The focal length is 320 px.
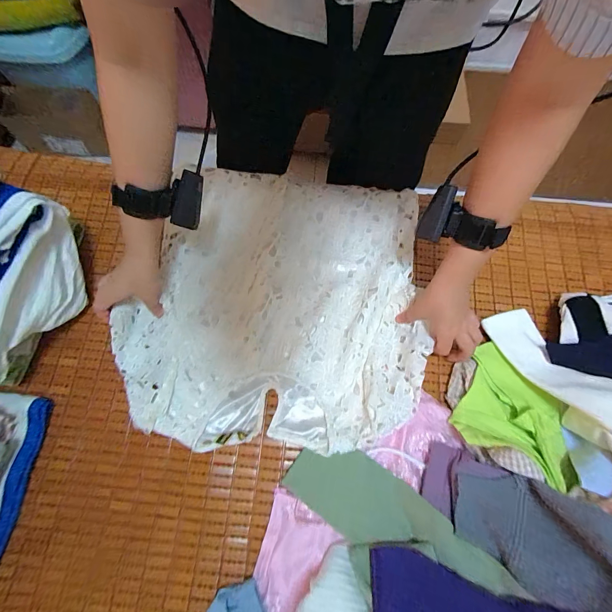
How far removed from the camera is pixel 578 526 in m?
0.329

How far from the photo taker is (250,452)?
0.448 metres

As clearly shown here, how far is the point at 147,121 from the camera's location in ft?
1.110

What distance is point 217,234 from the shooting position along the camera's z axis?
537 mm

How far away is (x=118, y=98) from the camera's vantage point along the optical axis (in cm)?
32.1

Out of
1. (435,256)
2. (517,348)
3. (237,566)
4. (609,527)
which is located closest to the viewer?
(609,527)

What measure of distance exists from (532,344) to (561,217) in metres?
0.265

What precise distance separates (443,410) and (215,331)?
0.349 metres

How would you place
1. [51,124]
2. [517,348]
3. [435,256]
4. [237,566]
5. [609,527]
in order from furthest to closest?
1. [51,124]
2. [435,256]
3. [517,348]
4. [237,566]
5. [609,527]

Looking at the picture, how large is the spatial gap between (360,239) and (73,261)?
444 millimetres

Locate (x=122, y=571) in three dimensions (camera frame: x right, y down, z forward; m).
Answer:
(-0.231, 0.335, 0.403)

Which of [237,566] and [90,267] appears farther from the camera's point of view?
[90,267]

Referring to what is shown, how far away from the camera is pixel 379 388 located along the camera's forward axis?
43.6 cm

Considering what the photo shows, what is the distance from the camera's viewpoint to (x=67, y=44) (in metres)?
1.136

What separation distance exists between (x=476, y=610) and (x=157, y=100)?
0.631m

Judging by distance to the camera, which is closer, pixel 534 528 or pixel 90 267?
pixel 534 528

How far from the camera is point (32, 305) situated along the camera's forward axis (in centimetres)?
41.8

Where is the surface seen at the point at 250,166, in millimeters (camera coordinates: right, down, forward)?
(-107, -266, 609)

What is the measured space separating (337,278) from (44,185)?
562 millimetres

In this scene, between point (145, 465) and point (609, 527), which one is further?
point (145, 465)

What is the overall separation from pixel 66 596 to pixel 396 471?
44.4 cm

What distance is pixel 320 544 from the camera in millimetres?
406

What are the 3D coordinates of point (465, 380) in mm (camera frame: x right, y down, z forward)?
(235, 109, 468)
